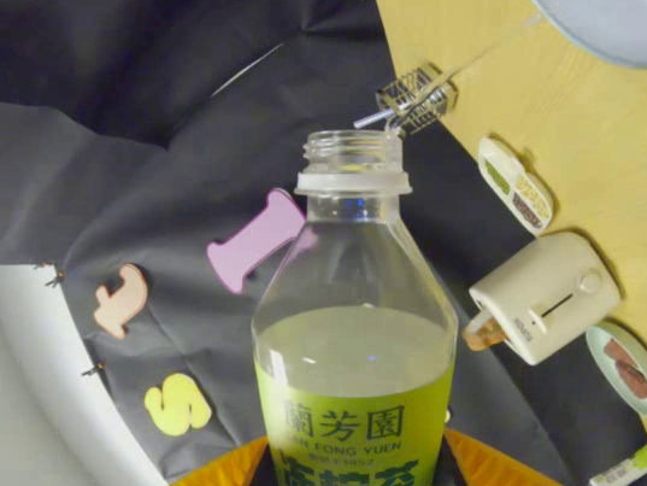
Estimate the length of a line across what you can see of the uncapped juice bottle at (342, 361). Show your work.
True size ≈ 5.4 cm
Edges: (254, 368), (455, 354)
Size in the image = √((455 - 254)² + (368 - 354)²) = 201 px
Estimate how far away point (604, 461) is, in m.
0.65
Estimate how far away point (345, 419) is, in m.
0.09
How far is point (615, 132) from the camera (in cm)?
29.5
